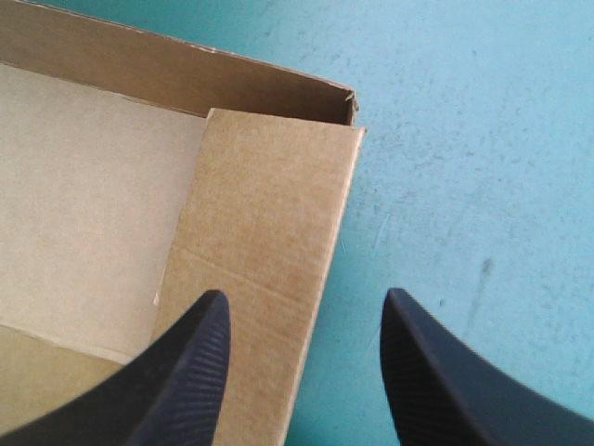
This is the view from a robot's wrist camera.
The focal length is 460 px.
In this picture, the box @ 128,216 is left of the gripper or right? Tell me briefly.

For the box @ 128,216, it's left.

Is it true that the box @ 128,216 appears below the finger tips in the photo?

No.

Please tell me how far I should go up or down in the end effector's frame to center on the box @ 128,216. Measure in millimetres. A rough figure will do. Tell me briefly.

You'd move 48 mm down.

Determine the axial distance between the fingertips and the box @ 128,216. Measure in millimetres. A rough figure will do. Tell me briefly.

Still 190 mm.

